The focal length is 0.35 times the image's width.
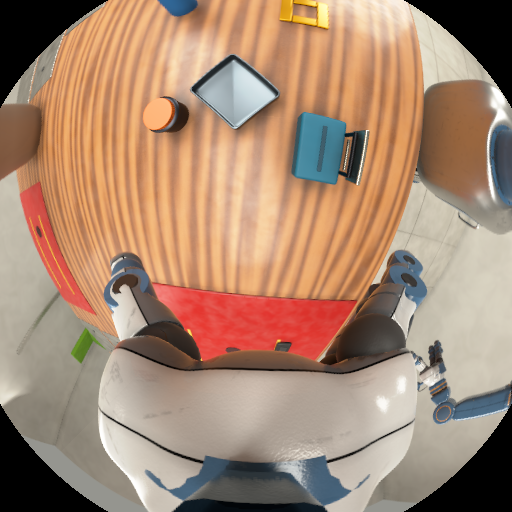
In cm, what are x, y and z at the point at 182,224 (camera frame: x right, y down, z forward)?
(-17.2, -7.4, 38.8)

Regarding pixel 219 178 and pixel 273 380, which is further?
pixel 219 178

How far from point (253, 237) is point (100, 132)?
49.2 centimetres

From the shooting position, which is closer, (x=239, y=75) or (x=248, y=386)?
(x=248, y=386)

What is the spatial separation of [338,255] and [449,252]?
2148 millimetres

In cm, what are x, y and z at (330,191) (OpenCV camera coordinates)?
(15.4, -13.3, 33.0)

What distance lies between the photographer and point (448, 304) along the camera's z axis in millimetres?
1153

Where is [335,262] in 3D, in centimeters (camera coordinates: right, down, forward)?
(20.4, 1.7, 42.7)

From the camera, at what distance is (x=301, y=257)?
423 millimetres

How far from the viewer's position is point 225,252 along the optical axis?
0.425 m

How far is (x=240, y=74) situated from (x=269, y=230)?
33.7 centimetres

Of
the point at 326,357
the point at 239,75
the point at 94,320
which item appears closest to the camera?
the point at 326,357

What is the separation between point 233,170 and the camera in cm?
31.9

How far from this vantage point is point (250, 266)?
445 mm

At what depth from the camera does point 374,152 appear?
270 mm

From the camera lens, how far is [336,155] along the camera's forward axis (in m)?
0.247

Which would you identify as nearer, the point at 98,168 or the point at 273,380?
the point at 273,380

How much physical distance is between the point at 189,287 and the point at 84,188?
0.460 meters

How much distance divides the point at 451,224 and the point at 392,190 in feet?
5.946

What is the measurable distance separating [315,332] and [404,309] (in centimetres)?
62.6

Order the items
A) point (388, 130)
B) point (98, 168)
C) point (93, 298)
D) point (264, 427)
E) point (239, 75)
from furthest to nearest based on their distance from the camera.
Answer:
point (93, 298) > point (98, 168) > point (388, 130) > point (239, 75) > point (264, 427)

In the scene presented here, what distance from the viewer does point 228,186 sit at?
1.106 ft

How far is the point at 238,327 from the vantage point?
58.7cm
